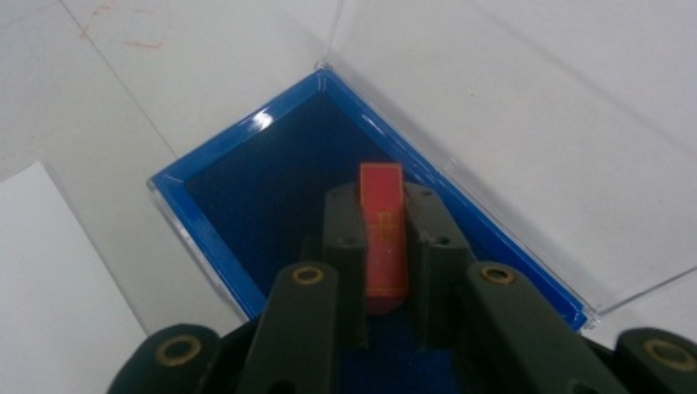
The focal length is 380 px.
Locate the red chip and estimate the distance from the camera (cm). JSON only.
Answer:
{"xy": [382, 239], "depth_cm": 9.1}

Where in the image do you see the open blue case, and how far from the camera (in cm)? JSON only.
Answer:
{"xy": [204, 214], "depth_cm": 13.3}

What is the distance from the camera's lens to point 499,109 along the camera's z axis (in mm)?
172

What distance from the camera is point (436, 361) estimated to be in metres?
0.114

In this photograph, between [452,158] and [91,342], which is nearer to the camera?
[91,342]

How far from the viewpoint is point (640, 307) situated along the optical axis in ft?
0.448

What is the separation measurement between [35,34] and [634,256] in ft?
0.949

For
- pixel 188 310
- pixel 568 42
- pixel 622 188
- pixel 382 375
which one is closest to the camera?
pixel 382 375

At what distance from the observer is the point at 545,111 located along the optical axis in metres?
0.172

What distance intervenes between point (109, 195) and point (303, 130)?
84mm

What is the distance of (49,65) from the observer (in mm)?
180

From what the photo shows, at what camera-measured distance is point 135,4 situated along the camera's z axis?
198 mm

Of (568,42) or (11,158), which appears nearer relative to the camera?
(11,158)

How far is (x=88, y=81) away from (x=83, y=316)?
11.0cm

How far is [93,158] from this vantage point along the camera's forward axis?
0.524 ft

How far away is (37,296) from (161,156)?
6.7 centimetres

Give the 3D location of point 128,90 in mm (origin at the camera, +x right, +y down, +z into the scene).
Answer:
(-102, -50, 175)

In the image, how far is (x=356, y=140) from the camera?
5.75 inches

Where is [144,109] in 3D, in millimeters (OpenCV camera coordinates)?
(-92, -40, 170)
